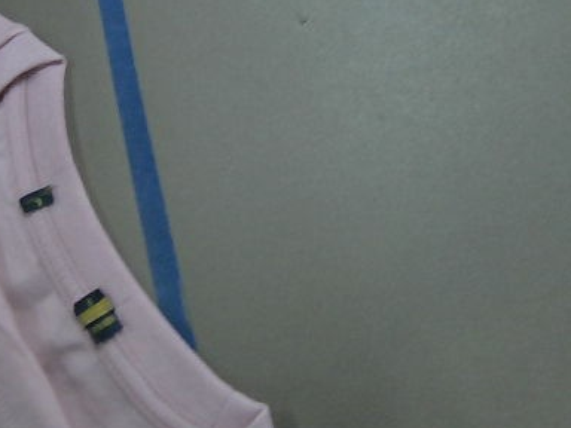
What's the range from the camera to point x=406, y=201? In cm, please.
24.7cm
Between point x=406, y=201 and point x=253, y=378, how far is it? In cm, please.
8.1cm
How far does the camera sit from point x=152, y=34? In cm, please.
26.9cm
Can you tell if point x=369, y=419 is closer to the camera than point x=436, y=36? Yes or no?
yes
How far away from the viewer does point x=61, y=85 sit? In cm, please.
26.2cm
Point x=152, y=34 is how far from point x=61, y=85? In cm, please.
4.1cm
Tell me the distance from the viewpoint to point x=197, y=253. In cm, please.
24.3cm
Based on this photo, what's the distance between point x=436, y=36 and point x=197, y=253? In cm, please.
12.3cm
